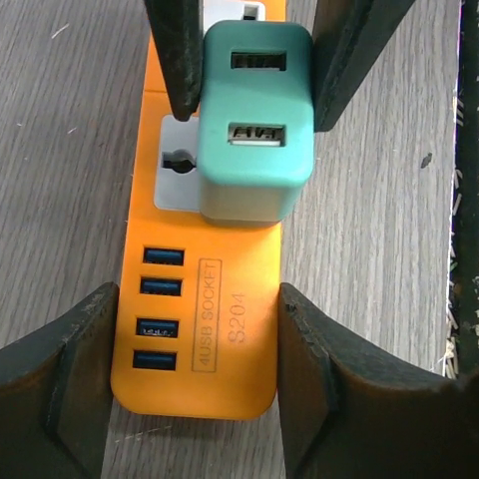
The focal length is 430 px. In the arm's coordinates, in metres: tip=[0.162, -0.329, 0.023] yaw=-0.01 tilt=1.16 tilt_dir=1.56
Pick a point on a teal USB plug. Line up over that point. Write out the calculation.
Teal USB plug: at (254, 122)
Where the gripper would land: (193, 294)
Error right in the picture: about 0.015 m
Error up in the picture: about 0.026 m
Picture right, in the arm's axes = (cos(yaw), sin(yaw)) = (cos(-0.01), sin(-0.01)) = (1.000, -0.010)
Picture up, in the arm's axes = (-sin(yaw), cos(yaw)) = (0.010, 1.000)
Move = error right * picture right + error up * picture up = 0.015 * (1.000, -0.010) + 0.026 * (0.010, 1.000) = (0.015, 0.026) m
New position = tip + move = (0.162, -0.329) + (0.015, 0.026) = (0.177, -0.303) m
Distance to move = sqrt(0.015^2 + 0.026^2) = 0.030 m
Lined up already (within 0.02 m)? 0.030 >= 0.02, so no
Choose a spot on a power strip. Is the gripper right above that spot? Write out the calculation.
Power strip: at (196, 326)
Where the gripper would land: (193, 294)
Error right in the picture: about 0.001 m
Error up in the picture: about -0.013 m
Picture right, in the arm's axes = (cos(yaw), sin(yaw)) = (cos(-0.01), sin(-0.01)) = (1.000, -0.010)
Picture up, in the arm's axes = (-sin(yaw), cos(yaw)) = (0.010, 1.000)
Move = error right * picture right + error up * picture up = 0.001 * (1.000, -0.010) + (-0.013) * (0.010, 1.000) = (0.001, -0.013) m
New position = tip + move = (0.162, -0.329) + (0.001, -0.013) = (0.163, -0.342) m
Distance to move = sqrt(0.001^2 + (-0.013)^2) = 0.013 m
Lined up (within 0.02 m)? 0.013 < 0.02, so yes
